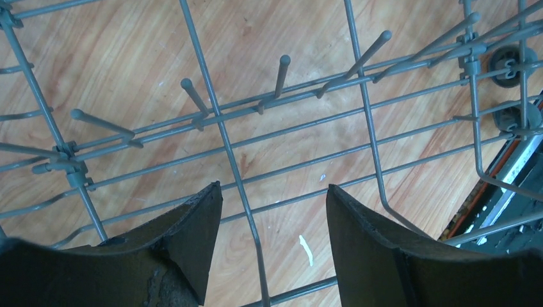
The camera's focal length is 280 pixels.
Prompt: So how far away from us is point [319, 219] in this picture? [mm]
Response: about 257 mm

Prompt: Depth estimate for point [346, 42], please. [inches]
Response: about 9.2 in

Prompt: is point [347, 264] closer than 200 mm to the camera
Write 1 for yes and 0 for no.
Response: 1

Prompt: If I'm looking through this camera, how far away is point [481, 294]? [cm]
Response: about 4.3 cm

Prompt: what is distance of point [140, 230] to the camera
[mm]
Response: about 84 mm

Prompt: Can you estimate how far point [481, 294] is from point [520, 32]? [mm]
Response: about 264 mm

